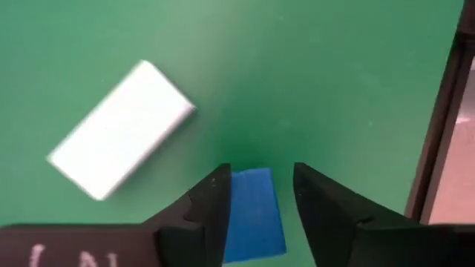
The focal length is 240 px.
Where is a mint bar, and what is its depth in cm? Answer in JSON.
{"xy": [119, 141], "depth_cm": 10.1}
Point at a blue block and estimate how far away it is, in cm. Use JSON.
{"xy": [255, 213], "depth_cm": 10.0}
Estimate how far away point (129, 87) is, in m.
0.099
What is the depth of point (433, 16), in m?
0.125
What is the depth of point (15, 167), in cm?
11.6
